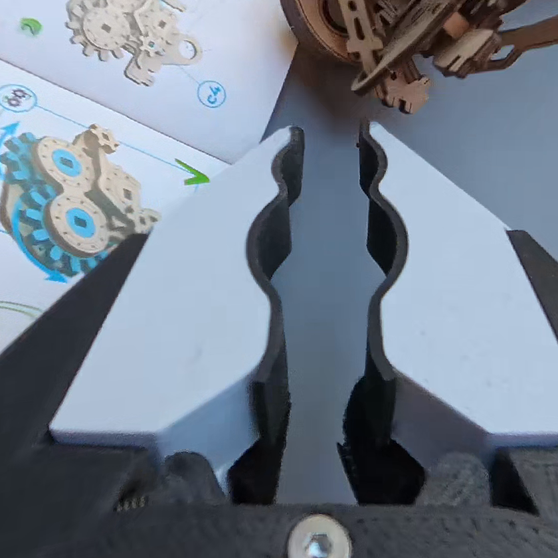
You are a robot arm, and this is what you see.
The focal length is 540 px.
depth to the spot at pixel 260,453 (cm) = 14.9
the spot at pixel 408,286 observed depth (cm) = 8.4
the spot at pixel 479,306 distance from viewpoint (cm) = 7.9
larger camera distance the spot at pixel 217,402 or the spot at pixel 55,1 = spot at pixel 55,1
